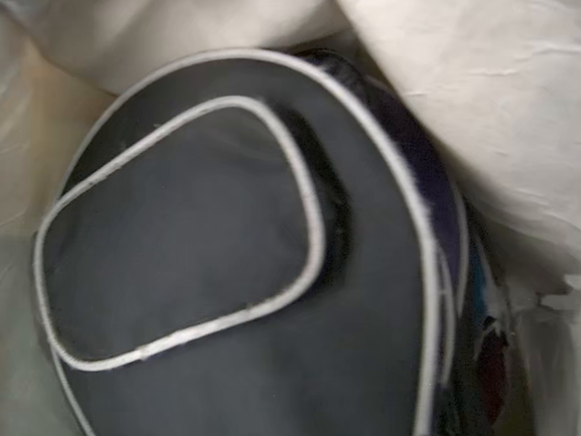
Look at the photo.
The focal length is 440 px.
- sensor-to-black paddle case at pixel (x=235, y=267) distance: 162 mm
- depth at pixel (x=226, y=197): 165 mm
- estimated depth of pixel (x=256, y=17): 162 mm
